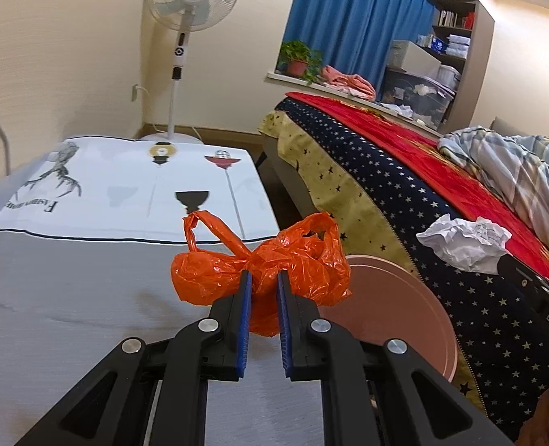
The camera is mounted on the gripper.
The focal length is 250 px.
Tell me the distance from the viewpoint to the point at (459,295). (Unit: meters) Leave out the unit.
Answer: 0.296
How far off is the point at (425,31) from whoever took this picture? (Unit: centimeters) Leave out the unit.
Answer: 181.2
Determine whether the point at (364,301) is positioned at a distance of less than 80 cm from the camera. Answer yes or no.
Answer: yes
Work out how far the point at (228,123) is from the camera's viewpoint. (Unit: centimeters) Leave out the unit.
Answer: 151.2
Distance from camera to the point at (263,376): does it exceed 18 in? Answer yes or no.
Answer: no
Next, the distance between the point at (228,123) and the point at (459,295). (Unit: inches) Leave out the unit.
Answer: 61.0
